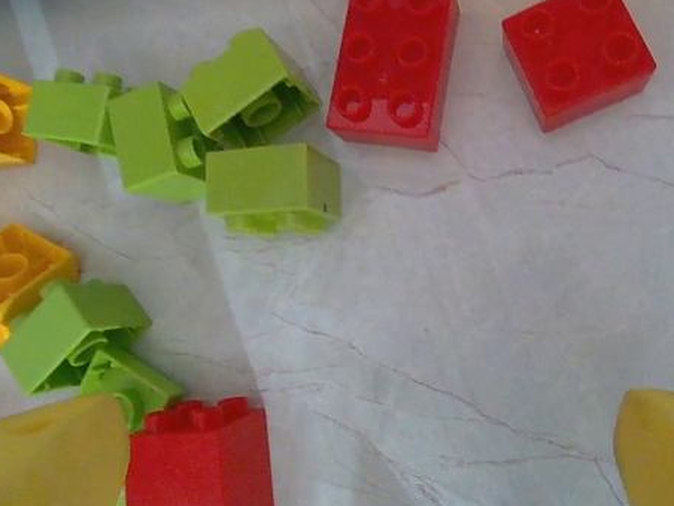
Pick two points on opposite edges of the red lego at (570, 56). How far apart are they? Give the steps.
Real size: about 3.3 cm
Endpoints: (521, 79), (636, 26)
Size in the image = sqrt((636 - 521)^2 + (79 - 26)^2) = 127 px
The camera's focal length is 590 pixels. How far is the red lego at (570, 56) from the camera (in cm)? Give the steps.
Depth = focal length * real size / size in the image = 590 * 3.3 / 127 = 15.3 cm
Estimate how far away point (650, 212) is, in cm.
16.7
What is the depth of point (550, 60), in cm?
16.1
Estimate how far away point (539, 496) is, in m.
0.17
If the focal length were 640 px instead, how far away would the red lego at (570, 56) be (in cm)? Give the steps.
Depth = focal length * real size / size in the image = 640 * 3.3 / 127 = 16.6 cm
